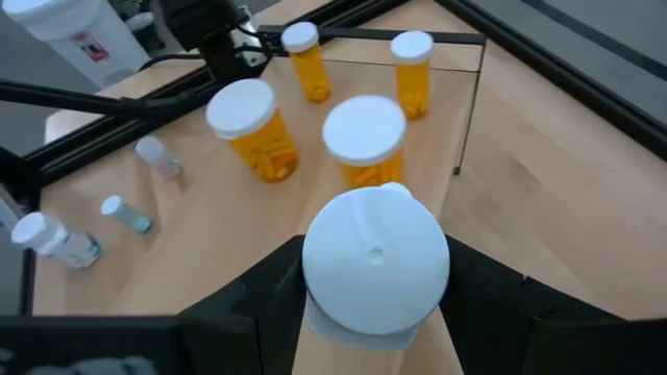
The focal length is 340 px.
Query: Of the white-capped bottle @ [40, 233] and the white cap @ [365, 123], which one is farther from the camera?
A: the white-capped bottle
B: the white cap
Result: A: the white-capped bottle
Query: For the white cap @ [365, 123], is its width over 72 mm?
A: No
B: Yes
Result: A: No
Query: Estimate the white-capped bottle @ [40, 233]'s real width, not how big it looks in the image.
A: 19 mm
B: 39 mm
Result: B: 39 mm
